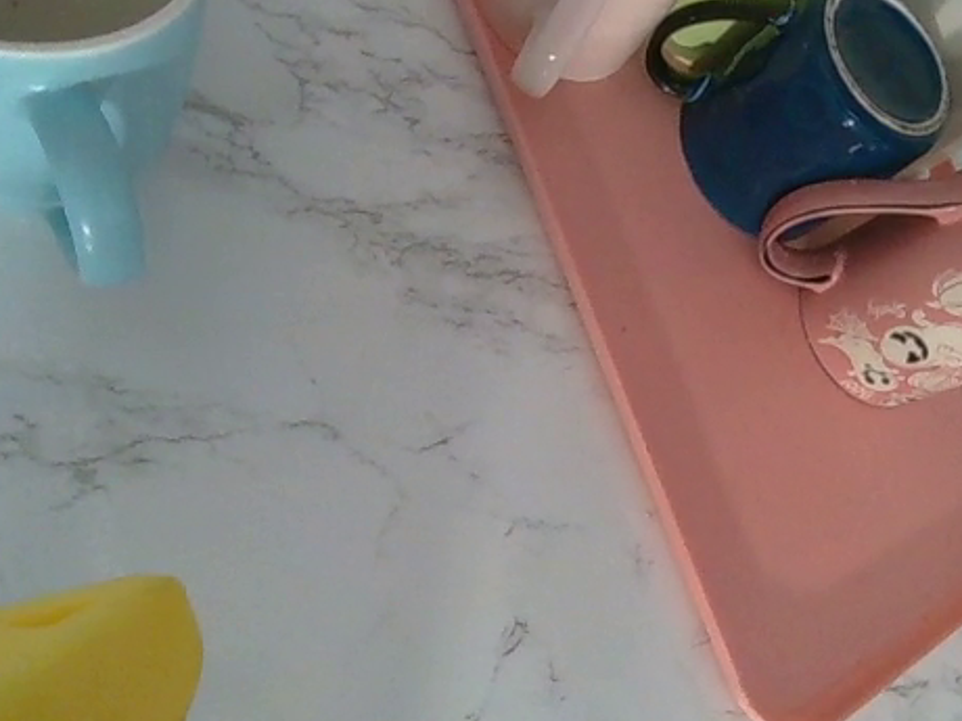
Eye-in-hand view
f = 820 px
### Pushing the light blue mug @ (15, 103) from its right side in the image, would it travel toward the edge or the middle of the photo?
the edge

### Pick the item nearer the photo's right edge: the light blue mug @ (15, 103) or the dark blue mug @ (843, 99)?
the dark blue mug

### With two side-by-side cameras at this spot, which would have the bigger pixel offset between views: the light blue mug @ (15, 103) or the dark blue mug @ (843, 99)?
the light blue mug

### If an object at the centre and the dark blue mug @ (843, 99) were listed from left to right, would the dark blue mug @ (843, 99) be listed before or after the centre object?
after

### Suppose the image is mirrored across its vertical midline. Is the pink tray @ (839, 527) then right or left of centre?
left

